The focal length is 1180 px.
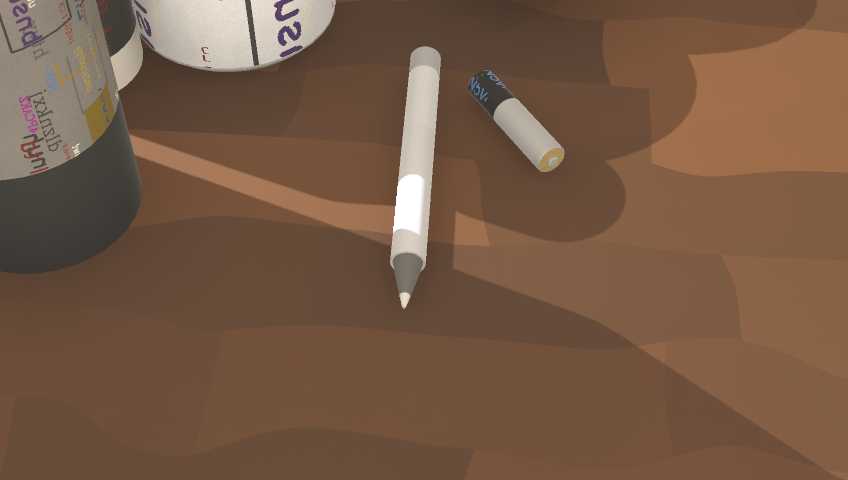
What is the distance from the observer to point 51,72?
310mm

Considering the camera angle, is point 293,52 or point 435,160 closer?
point 435,160

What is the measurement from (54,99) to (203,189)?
0.073 metres

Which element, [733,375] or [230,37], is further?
[230,37]

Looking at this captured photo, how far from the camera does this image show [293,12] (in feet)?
1.333

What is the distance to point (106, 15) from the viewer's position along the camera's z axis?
0.390 meters

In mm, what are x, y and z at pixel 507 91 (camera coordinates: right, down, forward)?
(28, -50, 397)

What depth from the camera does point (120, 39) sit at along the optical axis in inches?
15.80

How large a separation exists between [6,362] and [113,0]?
128mm

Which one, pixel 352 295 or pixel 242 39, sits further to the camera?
pixel 242 39

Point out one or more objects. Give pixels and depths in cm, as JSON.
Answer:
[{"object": "battery", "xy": [516, 121], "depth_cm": 38.7}]

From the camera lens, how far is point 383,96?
16.15 inches

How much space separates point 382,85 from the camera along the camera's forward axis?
0.414m

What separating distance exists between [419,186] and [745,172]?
0.108m

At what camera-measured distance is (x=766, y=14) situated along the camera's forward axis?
441 millimetres

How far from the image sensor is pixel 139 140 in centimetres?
39.5

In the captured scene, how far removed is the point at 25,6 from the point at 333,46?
15.1 cm

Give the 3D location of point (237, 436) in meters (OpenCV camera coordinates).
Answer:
(-0.050, 0.053, 0.318)
